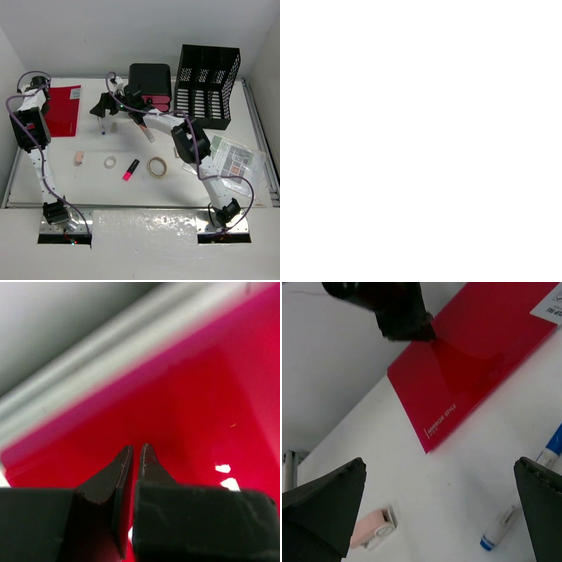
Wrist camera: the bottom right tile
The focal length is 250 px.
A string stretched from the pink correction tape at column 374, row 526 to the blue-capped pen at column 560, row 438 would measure 23.6 cm.
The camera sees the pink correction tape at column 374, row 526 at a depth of 30.6 cm.
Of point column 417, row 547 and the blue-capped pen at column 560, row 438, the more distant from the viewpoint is point column 417, row 547.
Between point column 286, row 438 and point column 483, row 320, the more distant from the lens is point column 286, row 438.
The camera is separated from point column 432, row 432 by 33.5 cm.
